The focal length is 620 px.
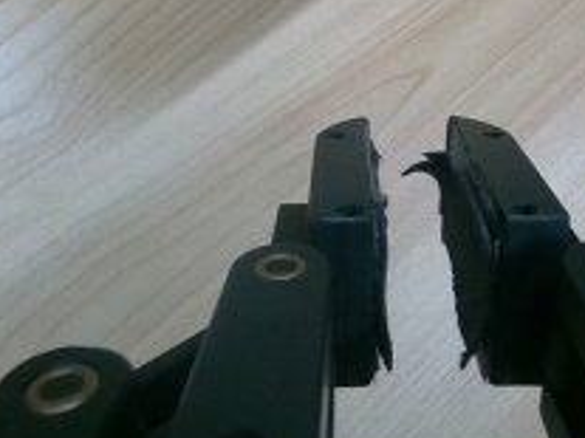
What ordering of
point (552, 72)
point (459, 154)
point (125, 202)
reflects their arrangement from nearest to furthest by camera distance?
point (459, 154), point (125, 202), point (552, 72)

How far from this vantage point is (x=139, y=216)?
0.189 m

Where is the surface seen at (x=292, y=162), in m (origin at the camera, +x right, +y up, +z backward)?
(0.000, 0.018, -0.197)

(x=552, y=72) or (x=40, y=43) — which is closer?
(x=40, y=43)

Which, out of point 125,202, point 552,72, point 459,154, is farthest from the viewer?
point 552,72

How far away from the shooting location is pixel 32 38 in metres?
0.192

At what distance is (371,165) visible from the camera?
99 mm

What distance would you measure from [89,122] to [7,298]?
0.054 meters

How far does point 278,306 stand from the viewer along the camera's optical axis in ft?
0.229

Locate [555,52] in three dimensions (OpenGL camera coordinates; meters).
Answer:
(0.098, 0.062, -0.216)

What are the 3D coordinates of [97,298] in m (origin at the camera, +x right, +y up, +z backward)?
(-0.055, -0.022, -0.184)

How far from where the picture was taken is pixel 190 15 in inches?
7.84

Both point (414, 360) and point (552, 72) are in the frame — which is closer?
point (414, 360)

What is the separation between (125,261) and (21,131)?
1.92 inches

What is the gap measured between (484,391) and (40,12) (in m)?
0.182

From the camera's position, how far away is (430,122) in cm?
20.5

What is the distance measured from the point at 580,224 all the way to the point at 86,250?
163mm

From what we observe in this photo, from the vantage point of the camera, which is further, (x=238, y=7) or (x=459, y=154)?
(x=238, y=7)

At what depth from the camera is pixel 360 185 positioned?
3.56 inches

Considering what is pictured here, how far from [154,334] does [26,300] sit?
0.117 ft

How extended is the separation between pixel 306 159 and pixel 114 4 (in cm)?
7.7

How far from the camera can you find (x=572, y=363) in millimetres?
75

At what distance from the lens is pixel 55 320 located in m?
0.182
